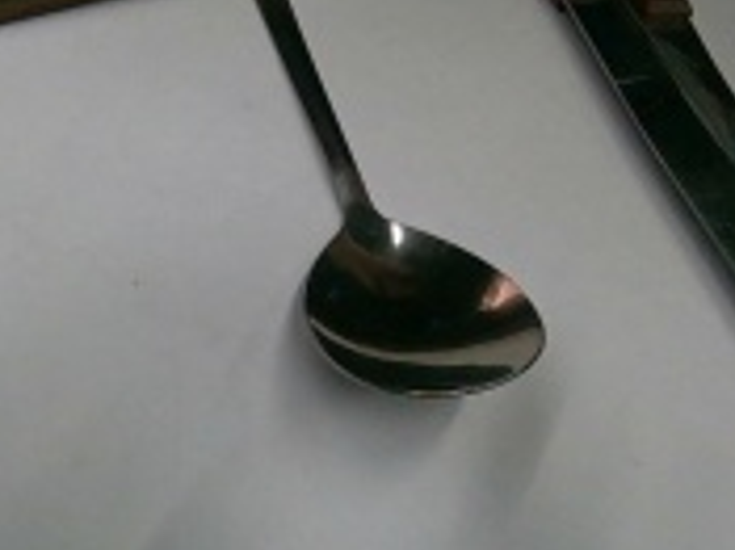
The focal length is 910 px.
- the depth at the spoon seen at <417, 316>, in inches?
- That's 5.8 in.
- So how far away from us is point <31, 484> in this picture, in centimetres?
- Around 13.5 cm.
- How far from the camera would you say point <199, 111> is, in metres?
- That's 0.189 m.
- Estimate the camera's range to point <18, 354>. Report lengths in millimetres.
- I'd say 148 mm.
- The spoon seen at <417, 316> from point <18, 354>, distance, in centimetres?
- 6.6 cm
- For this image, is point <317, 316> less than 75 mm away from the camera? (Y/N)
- N
